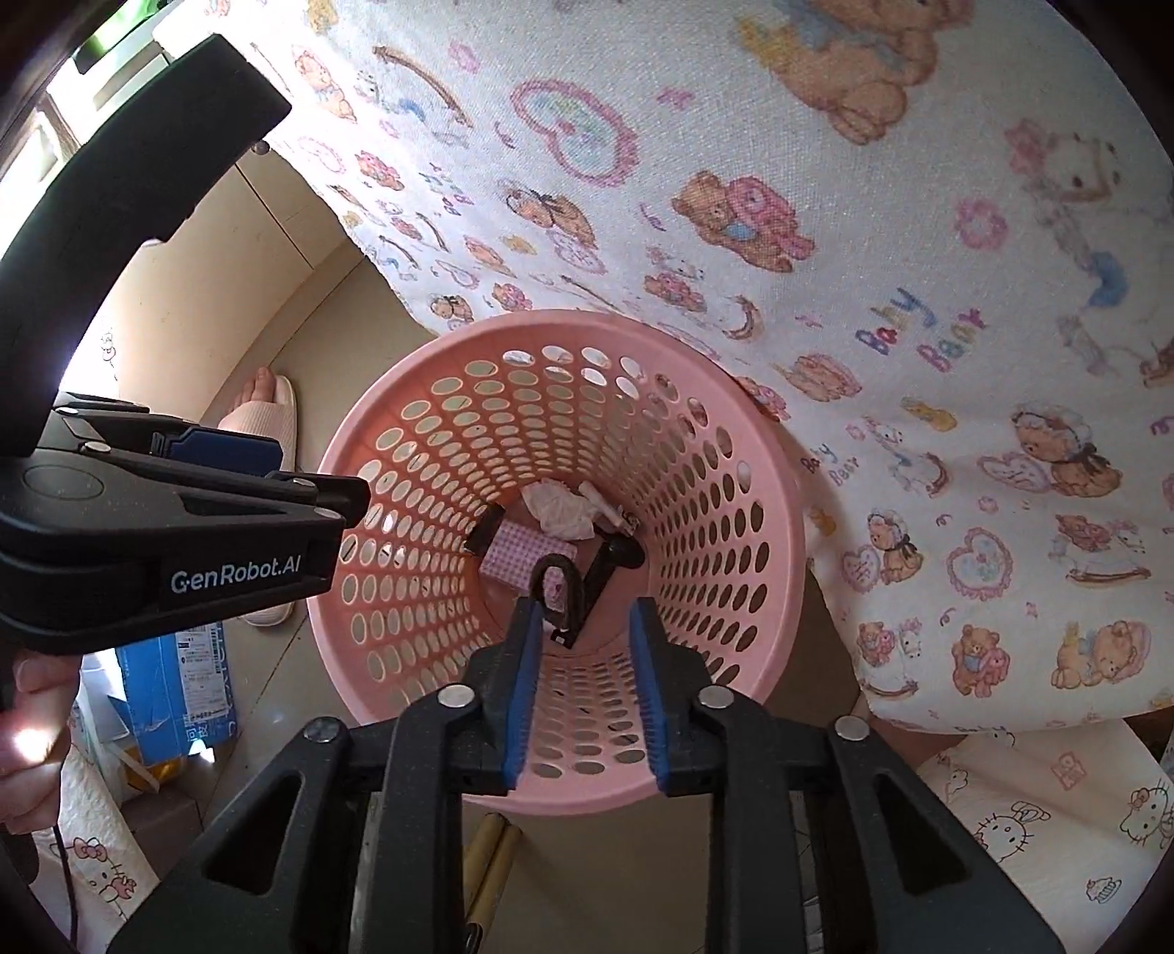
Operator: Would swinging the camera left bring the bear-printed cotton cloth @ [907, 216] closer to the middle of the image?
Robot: no
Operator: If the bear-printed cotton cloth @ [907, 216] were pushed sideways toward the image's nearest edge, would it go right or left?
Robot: right
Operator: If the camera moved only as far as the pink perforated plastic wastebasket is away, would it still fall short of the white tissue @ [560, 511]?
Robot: yes
